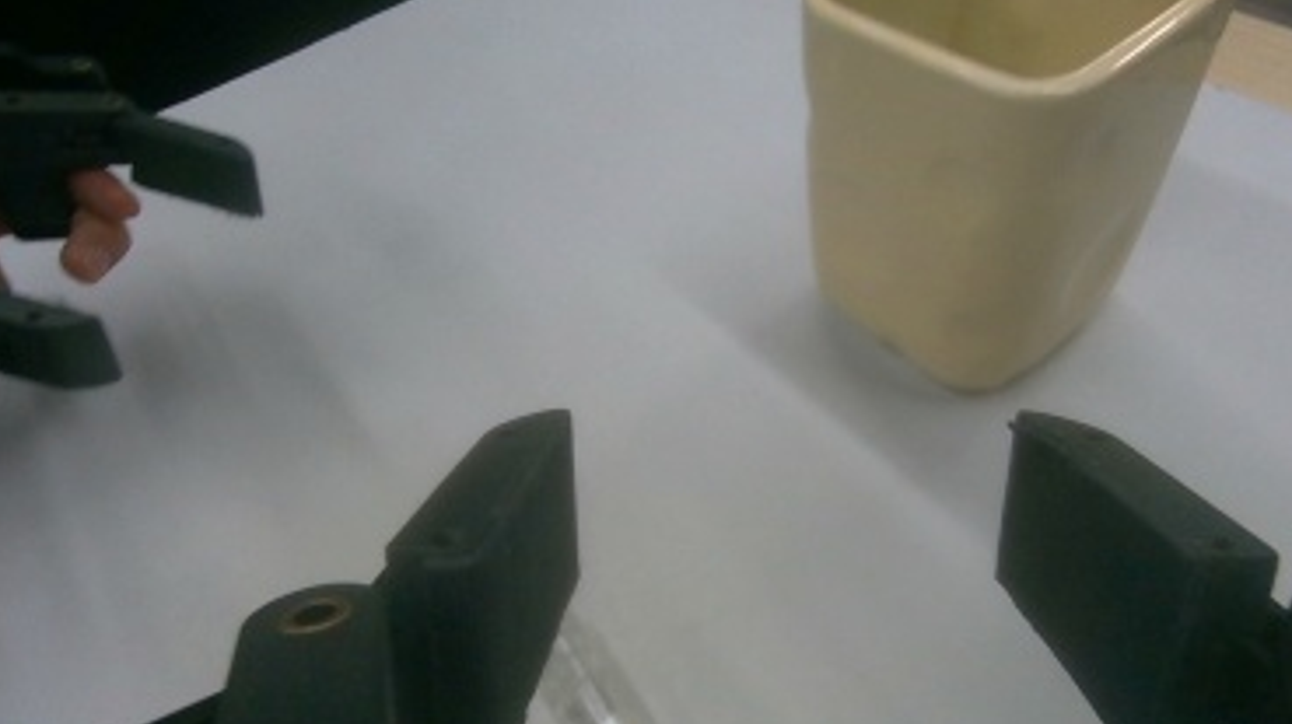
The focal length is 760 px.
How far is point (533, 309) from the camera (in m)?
0.297
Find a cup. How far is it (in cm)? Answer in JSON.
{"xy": [1003, 99], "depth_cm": 16.1}
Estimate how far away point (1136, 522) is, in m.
0.074
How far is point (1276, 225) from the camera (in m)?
0.277
